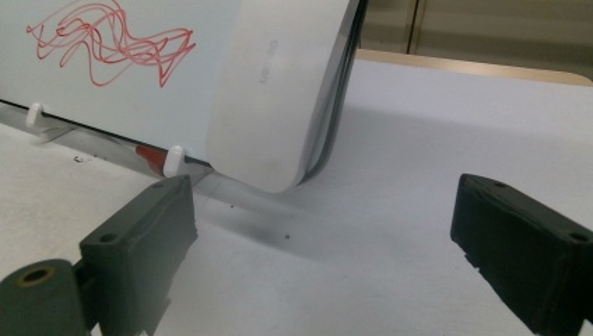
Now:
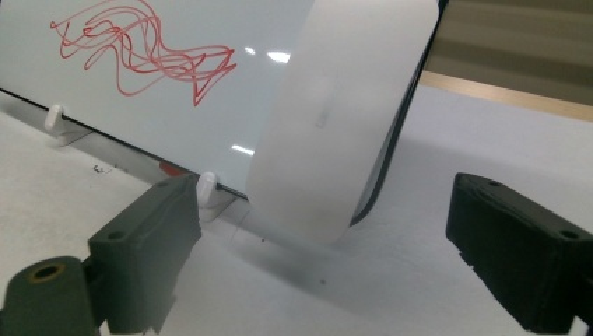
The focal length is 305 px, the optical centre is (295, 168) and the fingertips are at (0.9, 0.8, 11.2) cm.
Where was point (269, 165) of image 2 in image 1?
[223, 129]
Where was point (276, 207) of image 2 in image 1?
[232, 165]
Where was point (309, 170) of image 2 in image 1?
[257, 125]
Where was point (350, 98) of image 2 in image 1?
[288, 53]
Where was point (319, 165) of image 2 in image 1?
[265, 119]
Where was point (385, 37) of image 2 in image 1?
out of view
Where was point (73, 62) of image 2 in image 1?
[49, 61]
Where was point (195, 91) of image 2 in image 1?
[160, 73]
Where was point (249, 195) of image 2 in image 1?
[210, 159]
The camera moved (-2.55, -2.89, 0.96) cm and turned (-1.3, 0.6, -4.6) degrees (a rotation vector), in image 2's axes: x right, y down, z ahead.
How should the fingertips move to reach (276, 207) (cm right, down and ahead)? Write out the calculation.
Same point in image 1: (232, 165)
Lens distortion: small
With the camera's turn undone = (232, 165) rotated by (1.3, -0.6, 4.6) degrees = (229, 153)
Shift in y = 153 - 207 = -54 px
Pixels from centre = 153 - 168 = -15 px
Depth = (focal length * move down - pixels from centre * move ahead) / shift = (305 * (-2.89) - (-15) * 0.96) / (-54) = (-881.45 - (-14.4)) / (-54) = -867.05 / (-54) = 16.1 cm
Right of the camera = (x - centre x) * depth / focal length = (276 - 295) * 16.1 / 305 = -1.0 cm
Down from the camera = (y - centre y) * depth / focal length = (207 - 168) * 16.1 / 305 = 2.1 cm
Offset = (right, down, depth) - fingertips = (-1.0, 2.1, 16.1) - (0.9, 0.8, 11.2) = (-1.9, 1.3, 4.9) cm
Between the fingers? no
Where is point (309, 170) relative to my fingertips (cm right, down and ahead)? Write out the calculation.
Same point in image 1: (257, 125)
Lens distortion: small
With the camera's turn undone = (257, 125) rotated by (1.3, -0.6, 4.6) degrees = (257, 115)
Shift in y = 115 - 170 = -55 px
Pixels from centre = 115 - 168 = -53 px
Depth = (focal length * move down - pixels from centre * move ahead) / shift = (305 * (-2.89) - (-53) * 0.96) / (-55) = (-881.45 - (-50.88)) / (-55) = -830.57 / (-55) = 15.1 cm
Right of the camera = (x - centre x) * depth / focal length = (309 - 295) * 15.1 / 305 = 0.7 cm
Down from the camera = (y - centre y) * depth / focal length = (170 - 168) * 15.1 / 305 = 0.1 cm
Offset = (right, down, depth) - fingertips = (0.7, 0.1, 15.1) - (0.9, 0.8, 11.2) = (-0.2, -0.7, 3.9) cm
Between the fingers? no
